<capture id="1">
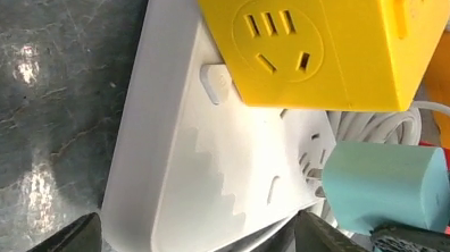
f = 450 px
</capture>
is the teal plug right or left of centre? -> right
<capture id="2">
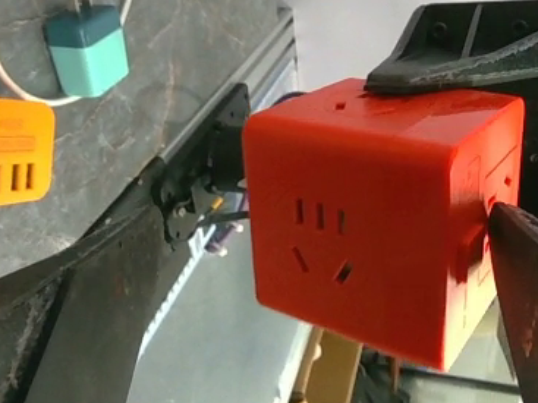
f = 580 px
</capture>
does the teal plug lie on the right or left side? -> left
